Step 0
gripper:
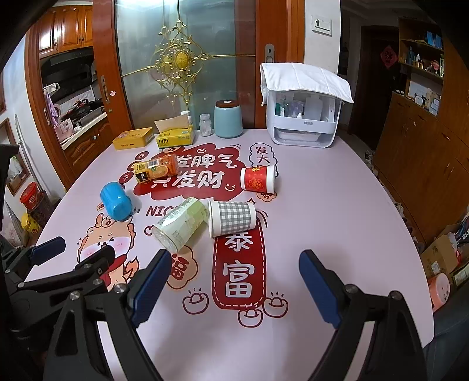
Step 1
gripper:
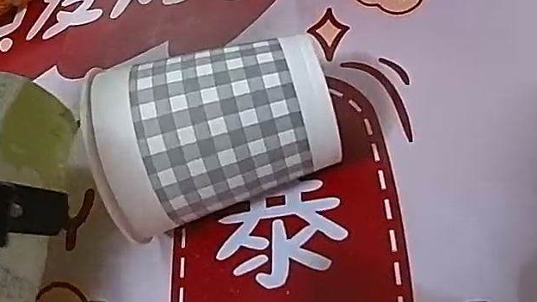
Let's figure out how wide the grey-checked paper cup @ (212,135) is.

2.2 in

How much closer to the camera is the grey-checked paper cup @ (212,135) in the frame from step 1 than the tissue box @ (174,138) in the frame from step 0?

16.6 in

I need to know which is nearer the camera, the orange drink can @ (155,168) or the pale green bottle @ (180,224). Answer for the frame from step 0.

The pale green bottle

